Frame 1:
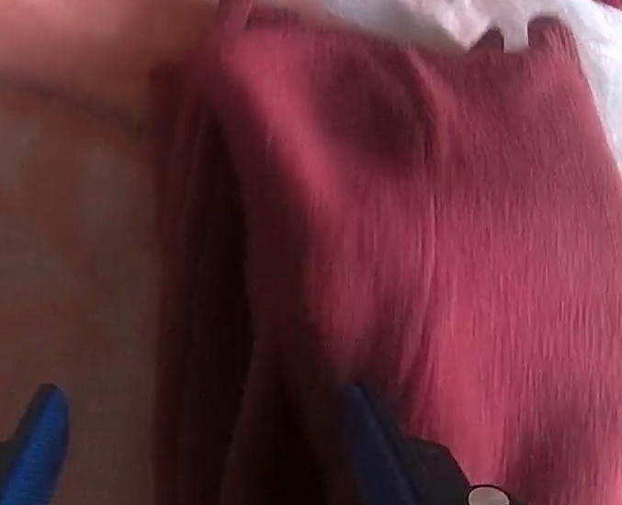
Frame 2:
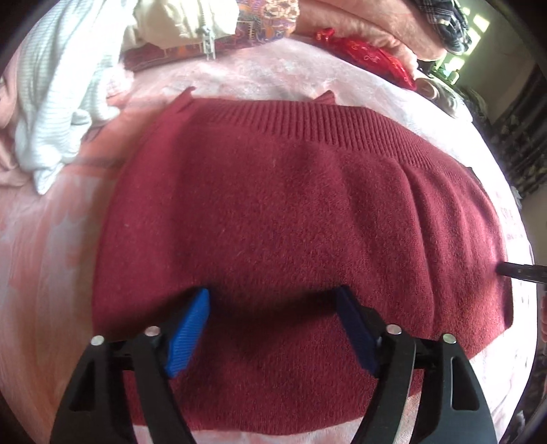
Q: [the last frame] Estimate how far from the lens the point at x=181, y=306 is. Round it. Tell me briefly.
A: It's about 10 cm away.
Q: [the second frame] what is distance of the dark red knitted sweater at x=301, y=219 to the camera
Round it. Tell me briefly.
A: About 13 cm from the camera.
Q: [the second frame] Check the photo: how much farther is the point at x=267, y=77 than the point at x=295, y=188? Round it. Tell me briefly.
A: Something like 11 cm.
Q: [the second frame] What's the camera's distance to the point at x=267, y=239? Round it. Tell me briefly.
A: 12 cm or so.
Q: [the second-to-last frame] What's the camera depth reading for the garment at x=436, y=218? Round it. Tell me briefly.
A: Its depth is about 18 cm.
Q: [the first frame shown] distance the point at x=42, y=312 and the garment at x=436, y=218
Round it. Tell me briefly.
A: That's roughly 13 cm.
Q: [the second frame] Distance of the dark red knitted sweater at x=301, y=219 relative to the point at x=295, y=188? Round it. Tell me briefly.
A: Somewhere around 2 cm.
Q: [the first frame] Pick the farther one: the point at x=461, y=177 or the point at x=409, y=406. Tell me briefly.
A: The point at x=461, y=177 is the more distant one.
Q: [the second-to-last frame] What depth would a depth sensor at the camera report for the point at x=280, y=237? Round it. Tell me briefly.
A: Approximately 15 cm.
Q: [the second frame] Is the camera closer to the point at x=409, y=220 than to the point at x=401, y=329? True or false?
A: False.
